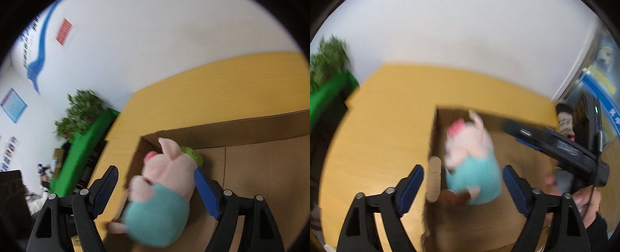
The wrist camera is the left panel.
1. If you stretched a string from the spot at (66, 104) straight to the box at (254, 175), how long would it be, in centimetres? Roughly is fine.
Just about 174 centimetres.
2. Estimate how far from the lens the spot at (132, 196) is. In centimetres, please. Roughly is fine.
About 16 centimetres.
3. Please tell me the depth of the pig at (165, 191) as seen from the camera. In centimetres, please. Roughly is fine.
Estimated at 15 centimetres.
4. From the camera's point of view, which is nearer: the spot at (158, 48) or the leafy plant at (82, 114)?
The closer one is the spot at (158, 48).
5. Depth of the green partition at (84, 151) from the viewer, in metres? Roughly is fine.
The depth is 0.81 metres.
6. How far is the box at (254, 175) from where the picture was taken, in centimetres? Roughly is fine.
Looks like 14 centimetres.
